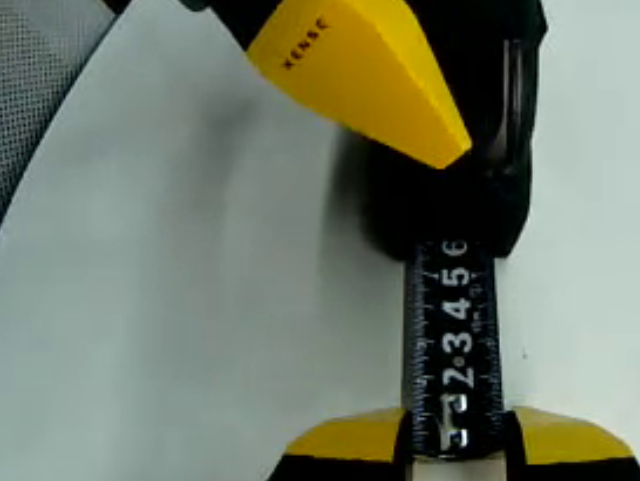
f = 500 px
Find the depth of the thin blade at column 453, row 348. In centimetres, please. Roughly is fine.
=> 12 cm
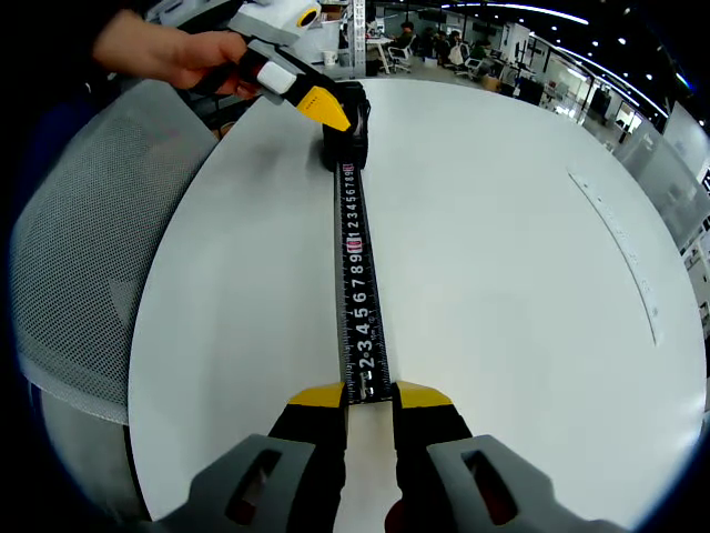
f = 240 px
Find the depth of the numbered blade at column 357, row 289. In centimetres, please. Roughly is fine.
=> 14 cm
